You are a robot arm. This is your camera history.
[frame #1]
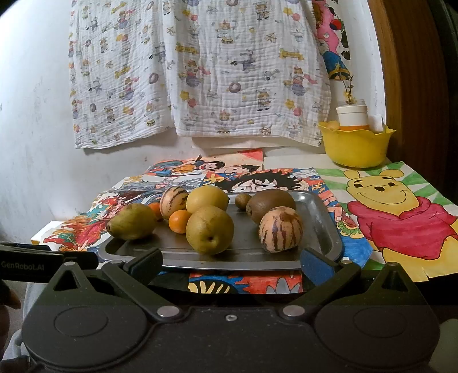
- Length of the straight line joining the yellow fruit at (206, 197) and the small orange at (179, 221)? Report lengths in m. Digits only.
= 0.050
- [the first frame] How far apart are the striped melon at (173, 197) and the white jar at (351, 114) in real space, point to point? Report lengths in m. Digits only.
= 0.429
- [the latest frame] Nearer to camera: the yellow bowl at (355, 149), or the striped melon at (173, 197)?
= striped melon
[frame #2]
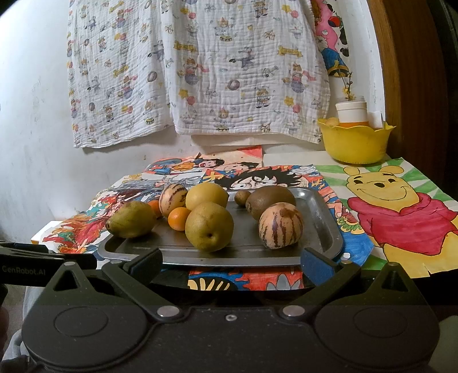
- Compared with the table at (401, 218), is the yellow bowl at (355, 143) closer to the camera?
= No
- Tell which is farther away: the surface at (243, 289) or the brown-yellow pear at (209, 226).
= brown-yellow pear at (209, 226)
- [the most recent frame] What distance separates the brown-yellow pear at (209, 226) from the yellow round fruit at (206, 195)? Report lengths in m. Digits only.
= 0.094
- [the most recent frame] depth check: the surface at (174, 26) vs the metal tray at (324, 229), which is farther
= surface at (174, 26)
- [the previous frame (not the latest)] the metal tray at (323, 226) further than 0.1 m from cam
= Yes
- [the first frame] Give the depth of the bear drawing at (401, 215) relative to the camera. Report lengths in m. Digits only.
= 0.255
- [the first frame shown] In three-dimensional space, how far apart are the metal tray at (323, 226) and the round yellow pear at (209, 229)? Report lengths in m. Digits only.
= 0.137
